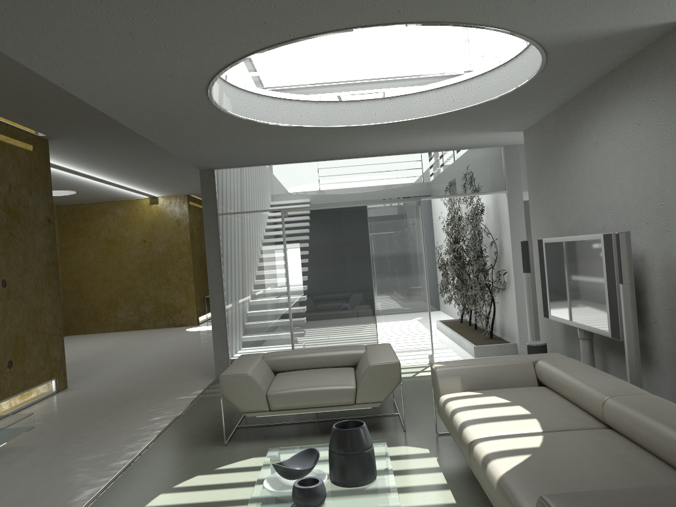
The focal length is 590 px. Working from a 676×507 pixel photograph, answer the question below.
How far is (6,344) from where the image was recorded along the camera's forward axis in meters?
6.45

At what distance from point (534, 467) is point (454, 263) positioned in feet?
21.1

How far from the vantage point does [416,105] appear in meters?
5.52

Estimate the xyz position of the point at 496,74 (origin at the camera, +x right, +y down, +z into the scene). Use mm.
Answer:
(1336, -1508, 4945)

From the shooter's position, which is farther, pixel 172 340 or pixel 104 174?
pixel 172 340

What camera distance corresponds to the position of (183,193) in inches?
565

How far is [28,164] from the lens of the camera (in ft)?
23.7

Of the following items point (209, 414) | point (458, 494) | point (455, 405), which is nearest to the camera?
point (458, 494)

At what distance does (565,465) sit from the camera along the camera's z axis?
2661mm

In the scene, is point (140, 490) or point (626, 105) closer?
point (140, 490)

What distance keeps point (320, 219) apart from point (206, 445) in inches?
136

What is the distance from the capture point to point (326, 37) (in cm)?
405

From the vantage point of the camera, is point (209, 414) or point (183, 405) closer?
point (209, 414)

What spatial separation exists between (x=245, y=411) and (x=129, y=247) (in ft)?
36.1

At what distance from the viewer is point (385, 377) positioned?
472 cm

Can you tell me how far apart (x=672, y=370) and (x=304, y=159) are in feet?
15.6

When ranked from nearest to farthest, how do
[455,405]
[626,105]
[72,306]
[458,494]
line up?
[458,494]
[455,405]
[626,105]
[72,306]

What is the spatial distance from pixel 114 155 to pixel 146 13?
22.4 feet

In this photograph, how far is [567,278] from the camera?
5084mm

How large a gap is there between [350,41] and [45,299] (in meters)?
5.36

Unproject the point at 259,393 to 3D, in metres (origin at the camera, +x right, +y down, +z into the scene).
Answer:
(-0.64, 1.13, 4.73)

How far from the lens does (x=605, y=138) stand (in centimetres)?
465

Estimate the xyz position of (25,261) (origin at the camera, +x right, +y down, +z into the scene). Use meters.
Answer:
(-3.72, 0.09, 6.97)
